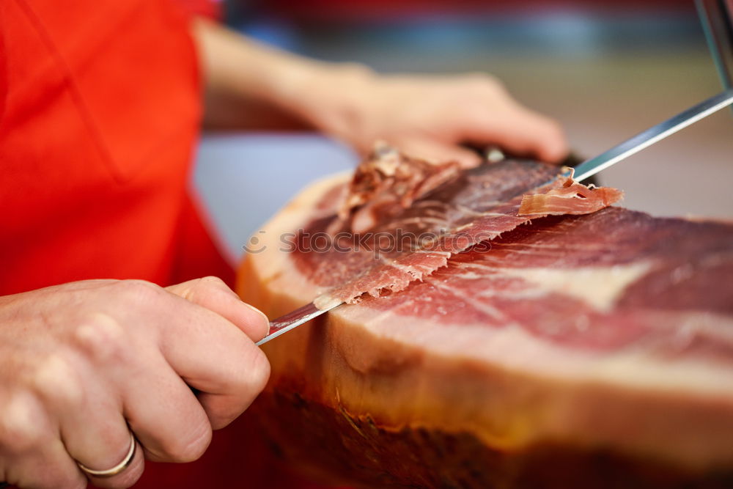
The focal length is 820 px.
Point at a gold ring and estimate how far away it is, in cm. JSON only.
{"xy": [116, 467], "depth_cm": 30.3}
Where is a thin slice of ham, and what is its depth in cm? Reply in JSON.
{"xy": [470, 223], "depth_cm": 35.4}
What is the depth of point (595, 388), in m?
0.257
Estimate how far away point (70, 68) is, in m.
0.437
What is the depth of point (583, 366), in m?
0.261
